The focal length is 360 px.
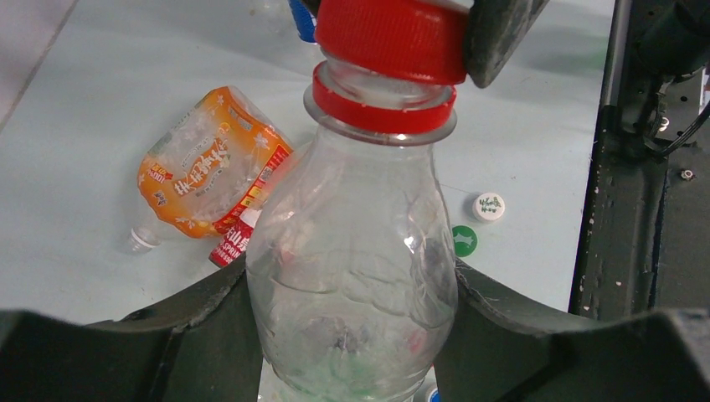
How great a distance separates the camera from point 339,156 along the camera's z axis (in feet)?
0.25

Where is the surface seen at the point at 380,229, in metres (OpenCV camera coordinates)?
(0.005, 0.006, 0.082)

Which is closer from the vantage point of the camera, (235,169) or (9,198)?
(235,169)

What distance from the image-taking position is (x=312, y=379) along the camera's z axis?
0.09 meters

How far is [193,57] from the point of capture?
1.527ft

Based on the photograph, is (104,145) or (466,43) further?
(104,145)

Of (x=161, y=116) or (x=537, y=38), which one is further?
(x=161, y=116)

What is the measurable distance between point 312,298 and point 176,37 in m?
0.52

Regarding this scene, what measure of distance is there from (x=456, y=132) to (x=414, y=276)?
33.5cm

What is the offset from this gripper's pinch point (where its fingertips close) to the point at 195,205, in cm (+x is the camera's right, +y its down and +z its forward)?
(-15.5, -1.4, 20.0)

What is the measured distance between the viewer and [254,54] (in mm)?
455

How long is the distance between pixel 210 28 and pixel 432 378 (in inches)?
19.52

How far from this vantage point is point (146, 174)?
36.0cm

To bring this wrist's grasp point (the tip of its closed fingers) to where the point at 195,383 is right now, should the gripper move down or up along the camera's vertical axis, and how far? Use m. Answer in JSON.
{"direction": "down", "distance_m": 0.019}

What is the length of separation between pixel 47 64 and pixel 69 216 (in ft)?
0.78

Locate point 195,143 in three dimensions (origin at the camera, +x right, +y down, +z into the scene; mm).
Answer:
(-165, -59, 364)

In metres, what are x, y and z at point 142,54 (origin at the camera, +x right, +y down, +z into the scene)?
(-0.288, -0.198, 0.478)

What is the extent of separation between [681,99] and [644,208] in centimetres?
12.5

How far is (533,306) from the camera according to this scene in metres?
0.08

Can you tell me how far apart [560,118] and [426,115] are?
385 millimetres

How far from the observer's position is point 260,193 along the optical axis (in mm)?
360

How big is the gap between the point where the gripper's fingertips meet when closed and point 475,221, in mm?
247

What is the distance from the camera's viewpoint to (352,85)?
64 mm

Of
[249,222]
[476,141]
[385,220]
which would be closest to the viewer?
[385,220]

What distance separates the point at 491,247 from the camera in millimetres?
355

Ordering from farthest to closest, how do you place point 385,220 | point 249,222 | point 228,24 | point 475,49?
point 228,24, point 249,222, point 385,220, point 475,49

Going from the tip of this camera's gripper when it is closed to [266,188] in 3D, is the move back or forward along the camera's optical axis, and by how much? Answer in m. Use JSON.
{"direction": "forward", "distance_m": 0.213}
